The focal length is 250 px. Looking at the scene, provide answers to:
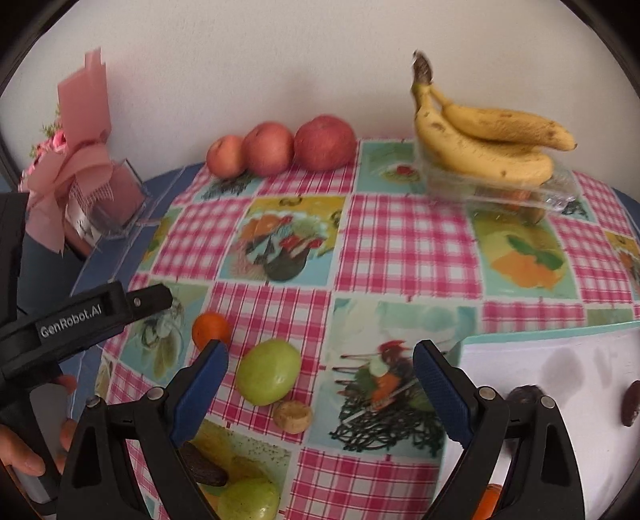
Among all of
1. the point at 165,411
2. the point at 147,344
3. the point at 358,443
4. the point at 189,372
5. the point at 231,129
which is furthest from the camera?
the point at 231,129

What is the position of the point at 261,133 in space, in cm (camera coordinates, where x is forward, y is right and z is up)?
(27.1, -7.4, 18.1)

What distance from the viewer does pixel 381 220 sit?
0.745 ft

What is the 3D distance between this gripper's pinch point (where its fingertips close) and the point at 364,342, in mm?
57

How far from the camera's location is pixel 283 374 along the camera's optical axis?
0.485ft

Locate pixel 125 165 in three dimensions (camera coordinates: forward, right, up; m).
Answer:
(0.319, -0.361, 0.204)

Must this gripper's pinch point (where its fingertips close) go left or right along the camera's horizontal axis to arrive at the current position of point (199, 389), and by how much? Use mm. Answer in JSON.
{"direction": "left", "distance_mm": 46}

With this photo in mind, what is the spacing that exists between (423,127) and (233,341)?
24.7cm

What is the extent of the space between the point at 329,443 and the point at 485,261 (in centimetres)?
19.1

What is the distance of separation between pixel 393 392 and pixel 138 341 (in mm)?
271

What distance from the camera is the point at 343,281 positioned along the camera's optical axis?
20.1 cm

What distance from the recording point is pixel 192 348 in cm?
20.3

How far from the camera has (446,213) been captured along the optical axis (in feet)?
0.715

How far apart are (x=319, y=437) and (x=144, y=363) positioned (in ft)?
0.654

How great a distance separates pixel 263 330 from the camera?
0.198 metres

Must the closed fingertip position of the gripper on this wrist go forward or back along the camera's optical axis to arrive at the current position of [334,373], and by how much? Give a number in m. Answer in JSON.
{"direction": "forward", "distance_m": 0.039}

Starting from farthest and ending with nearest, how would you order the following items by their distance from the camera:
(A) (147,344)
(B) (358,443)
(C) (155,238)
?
(C) (155,238) > (A) (147,344) > (B) (358,443)

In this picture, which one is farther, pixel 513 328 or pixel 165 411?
pixel 513 328

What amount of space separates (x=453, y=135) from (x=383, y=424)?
23.3 cm

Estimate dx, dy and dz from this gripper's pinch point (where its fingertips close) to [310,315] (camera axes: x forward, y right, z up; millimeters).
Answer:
(64, -8, 4)

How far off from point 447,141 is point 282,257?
0.183 m

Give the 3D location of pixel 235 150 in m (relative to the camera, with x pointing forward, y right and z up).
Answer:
(0.304, -0.119, 0.177)

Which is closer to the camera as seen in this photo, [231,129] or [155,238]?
[155,238]

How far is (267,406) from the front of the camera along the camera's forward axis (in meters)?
0.164

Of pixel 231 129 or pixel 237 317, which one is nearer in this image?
pixel 237 317

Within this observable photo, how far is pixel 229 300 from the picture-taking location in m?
0.221

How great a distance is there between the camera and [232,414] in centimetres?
16.4
